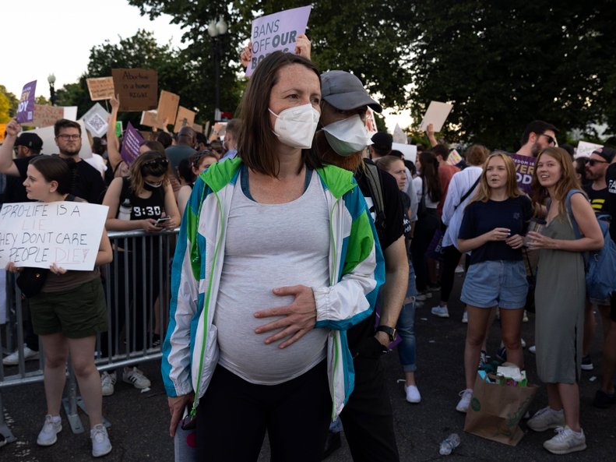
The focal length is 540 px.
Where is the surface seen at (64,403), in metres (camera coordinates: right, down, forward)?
(-1.90, 1.34, 4.23)

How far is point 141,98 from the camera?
1063cm

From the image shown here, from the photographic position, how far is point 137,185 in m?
4.58

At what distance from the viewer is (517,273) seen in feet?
13.4

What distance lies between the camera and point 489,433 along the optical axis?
383 centimetres

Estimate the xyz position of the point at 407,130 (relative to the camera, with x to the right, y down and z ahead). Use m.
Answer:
(3.94, -3.97, 21.45)

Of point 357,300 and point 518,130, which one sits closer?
point 357,300

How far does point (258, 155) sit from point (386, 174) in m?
0.81

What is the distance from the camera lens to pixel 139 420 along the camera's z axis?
4.06 meters

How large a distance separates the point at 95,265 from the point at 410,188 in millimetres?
3681

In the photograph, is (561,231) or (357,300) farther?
(561,231)

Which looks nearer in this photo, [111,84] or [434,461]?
[434,461]

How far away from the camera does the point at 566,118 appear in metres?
17.4

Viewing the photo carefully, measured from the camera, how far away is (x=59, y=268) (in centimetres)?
339

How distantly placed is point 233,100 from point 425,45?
41.6ft

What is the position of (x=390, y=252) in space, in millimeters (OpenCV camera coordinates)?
(363, 92, 2384)

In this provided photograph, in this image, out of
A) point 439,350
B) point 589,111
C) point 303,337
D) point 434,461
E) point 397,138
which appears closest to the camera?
point 303,337

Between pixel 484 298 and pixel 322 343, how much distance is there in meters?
2.49

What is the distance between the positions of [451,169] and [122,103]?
6514 millimetres

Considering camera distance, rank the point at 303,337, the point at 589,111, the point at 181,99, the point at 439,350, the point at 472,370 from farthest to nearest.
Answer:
the point at 181,99 > the point at 589,111 > the point at 439,350 > the point at 472,370 > the point at 303,337

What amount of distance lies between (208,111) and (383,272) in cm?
3027

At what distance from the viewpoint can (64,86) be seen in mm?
58755

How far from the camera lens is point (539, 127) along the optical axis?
18.1 ft
